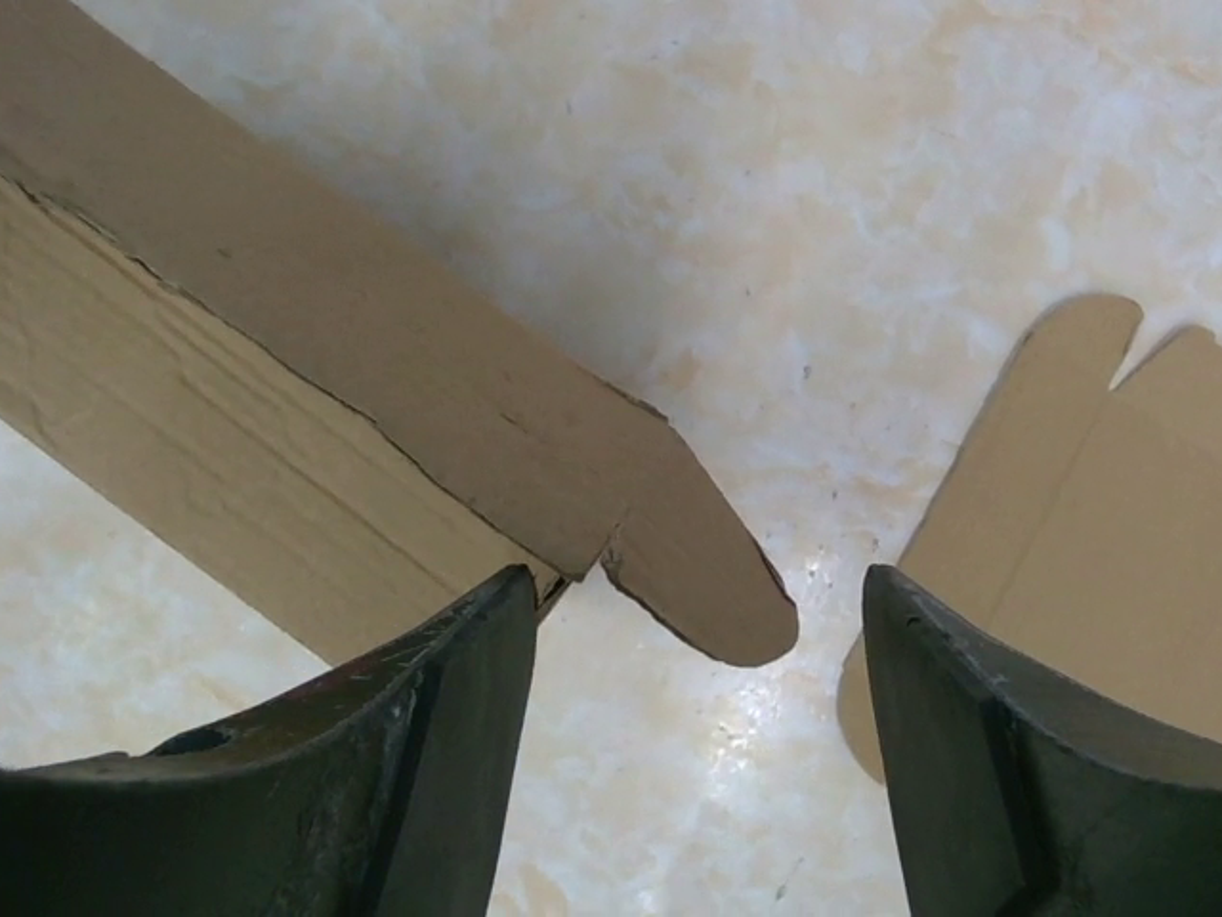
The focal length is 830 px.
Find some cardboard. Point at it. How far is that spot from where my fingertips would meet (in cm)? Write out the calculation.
Where the fingertips would meet: at (698, 578), depth ≈ 14.9 cm
Cardboard: at (245, 358), depth ≈ 17.7 cm
Forward = object depth - fingertip depth = 17.7 - 14.9 = 2.8 cm
Right of the fingertips ≈ -9.9 cm
Down from the fingertips ≈ -4.3 cm
Total distance = √(forward² + right² + down²) = √(2.8² + (-9.9)² + (-4.3)²) = 11.2 cm
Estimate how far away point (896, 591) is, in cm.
12.7
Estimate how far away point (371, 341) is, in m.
0.17
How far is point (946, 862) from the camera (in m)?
0.10
